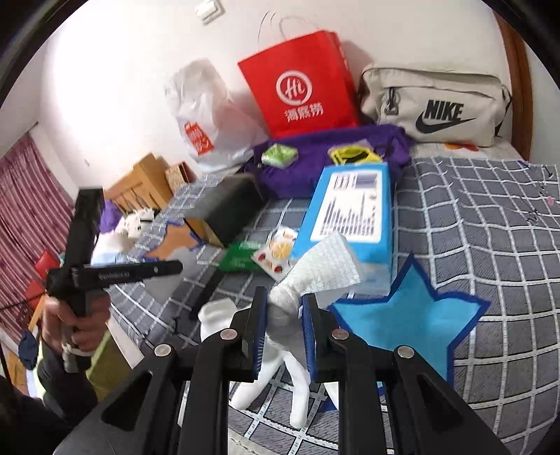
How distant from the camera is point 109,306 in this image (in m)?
0.19

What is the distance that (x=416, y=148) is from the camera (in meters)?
0.35

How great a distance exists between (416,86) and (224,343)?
491mm

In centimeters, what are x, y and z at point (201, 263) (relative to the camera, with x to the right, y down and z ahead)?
(-13.5, 4.0, 33.0)

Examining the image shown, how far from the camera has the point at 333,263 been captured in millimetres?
125

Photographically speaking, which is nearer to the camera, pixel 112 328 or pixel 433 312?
pixel 433 312

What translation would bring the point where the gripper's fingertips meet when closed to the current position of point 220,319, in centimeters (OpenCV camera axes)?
(-5.4, 3.0, 3.5)

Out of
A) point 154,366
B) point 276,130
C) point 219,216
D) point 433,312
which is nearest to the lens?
point 154,366

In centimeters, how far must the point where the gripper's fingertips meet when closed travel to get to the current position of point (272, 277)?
12.0

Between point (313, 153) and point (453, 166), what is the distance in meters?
0.30

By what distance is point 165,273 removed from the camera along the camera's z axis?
8.98 inches

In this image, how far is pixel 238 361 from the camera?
67mm

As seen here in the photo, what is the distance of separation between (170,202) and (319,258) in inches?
23.12

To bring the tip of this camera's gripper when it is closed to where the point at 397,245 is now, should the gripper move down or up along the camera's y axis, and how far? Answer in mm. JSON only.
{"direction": "up", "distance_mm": 29}

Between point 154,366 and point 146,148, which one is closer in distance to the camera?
point 154,366

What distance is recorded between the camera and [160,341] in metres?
0.24

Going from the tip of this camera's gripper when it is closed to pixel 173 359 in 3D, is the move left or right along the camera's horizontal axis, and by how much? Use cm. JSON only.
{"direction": "left", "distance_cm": 4.1}

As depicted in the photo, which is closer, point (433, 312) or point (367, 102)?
point (433, 312)

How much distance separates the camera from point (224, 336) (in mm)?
75

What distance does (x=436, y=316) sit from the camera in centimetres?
14.5

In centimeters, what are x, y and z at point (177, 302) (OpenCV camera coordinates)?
(-15.7, 9.5, 28.0)

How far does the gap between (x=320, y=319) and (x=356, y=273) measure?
0.04 meters

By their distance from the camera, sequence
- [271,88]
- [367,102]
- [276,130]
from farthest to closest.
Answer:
[276,130] → [271,88] → [367,102]

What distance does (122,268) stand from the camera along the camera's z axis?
6.67 inches

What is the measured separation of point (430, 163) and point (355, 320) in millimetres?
298

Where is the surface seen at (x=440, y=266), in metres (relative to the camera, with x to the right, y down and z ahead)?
(0.160, 0.029, 0.179)

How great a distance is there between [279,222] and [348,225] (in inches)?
5.96
